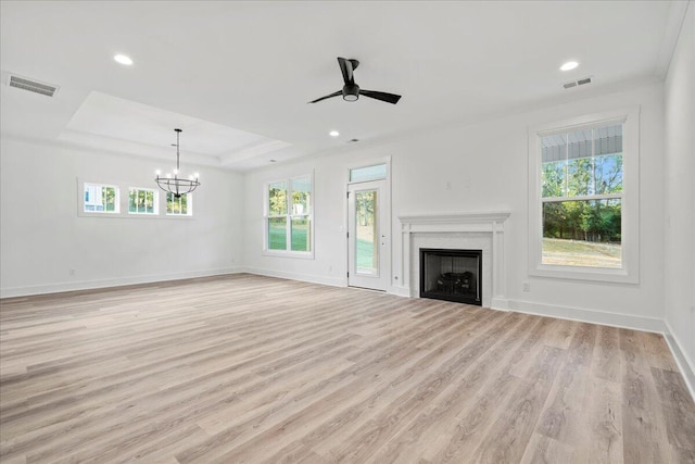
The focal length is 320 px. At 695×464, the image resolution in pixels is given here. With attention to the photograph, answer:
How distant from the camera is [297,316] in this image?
439 cm

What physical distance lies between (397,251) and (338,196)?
190 cm

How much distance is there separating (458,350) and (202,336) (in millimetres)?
2744

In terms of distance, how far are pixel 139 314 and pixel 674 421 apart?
18.4 feet

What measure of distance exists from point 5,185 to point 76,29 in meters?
4.96

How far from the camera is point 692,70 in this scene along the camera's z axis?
7.73 ft

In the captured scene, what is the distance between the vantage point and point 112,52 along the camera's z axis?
3131 millimetres

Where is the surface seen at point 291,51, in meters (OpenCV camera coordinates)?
(-0.55, -1.76, 3.14)

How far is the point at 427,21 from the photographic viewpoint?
106 inches

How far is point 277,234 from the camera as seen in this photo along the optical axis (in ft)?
28.1

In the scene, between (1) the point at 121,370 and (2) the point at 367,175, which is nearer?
(1) the point at 121,370

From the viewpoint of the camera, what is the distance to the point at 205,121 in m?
5.40

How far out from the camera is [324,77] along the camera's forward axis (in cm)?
366

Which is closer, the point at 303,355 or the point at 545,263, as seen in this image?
the point at 303,355

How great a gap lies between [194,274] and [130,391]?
21.4 ft

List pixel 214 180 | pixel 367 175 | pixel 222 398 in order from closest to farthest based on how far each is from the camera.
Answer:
pixel 222 398, pixel 367 175, pixel 214 180

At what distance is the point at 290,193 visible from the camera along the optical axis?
8148mm

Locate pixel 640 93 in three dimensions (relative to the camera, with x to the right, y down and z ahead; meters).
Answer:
(3.46, -1.63, 3.79)

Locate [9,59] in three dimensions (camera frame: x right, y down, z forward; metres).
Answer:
(-3.41, -1.74, 3.24)

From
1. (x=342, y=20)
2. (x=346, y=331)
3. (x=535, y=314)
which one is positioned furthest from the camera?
(x=535, y=314)

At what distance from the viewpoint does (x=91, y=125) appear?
5.84 meters

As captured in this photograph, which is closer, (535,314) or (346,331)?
(346,331)

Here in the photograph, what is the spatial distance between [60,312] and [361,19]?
5.64 metres
